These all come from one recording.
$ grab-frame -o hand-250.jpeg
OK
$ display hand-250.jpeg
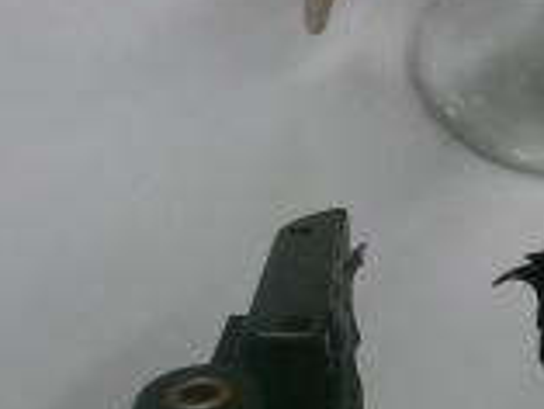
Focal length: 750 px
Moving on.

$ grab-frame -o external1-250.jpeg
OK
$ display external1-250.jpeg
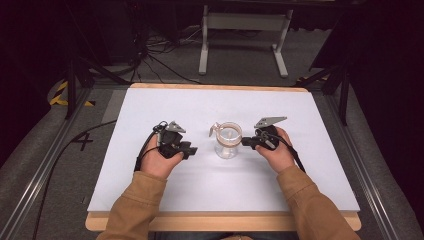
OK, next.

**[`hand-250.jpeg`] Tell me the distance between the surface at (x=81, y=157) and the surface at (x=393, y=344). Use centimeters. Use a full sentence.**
As the crow flies, the surface at (x=81, y=157) to the surface at (x=393, y=344) is 9.1 centimeters.

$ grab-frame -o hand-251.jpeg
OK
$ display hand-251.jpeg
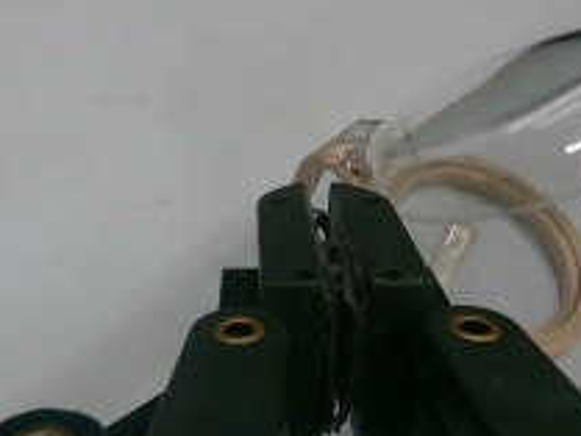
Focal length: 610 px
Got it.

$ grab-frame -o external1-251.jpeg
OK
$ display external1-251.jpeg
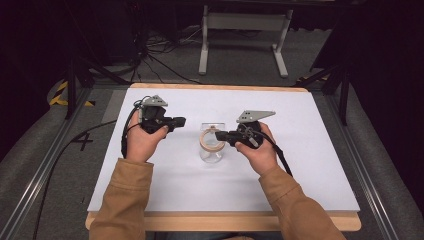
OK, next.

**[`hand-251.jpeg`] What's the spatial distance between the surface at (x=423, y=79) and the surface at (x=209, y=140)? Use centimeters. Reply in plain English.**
Straight-line distance, the surface at (x=423, y=79) to the surface at (x=209, y=140): 16.2 centimeters.

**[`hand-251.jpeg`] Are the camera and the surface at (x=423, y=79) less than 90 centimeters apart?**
yes

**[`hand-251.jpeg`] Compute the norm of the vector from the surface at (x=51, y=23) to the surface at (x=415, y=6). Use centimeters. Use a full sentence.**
The 3D distance between the surface at (x=51, y=23) and the surface at (x=415, y=6) comes to 26.2 centimeters.

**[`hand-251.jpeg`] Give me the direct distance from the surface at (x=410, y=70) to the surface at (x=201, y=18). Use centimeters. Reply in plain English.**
Straight-line distance, the surface at (x=410, y=70) to the surface at (x=201, y=18): 14.1 centimeters.

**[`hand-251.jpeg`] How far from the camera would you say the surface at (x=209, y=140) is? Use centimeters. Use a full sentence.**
Seen from the camera, the surface at (x=209, y=140) lies at a depth of 32.7 centimeters.

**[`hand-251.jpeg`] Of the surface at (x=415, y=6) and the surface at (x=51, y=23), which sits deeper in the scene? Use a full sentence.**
Of the surface at (x=415, y=6) and the surface at (x=51, y=23), the camera is farther from the surface at (x=415, y=6).

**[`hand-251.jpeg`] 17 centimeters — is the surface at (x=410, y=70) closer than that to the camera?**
no

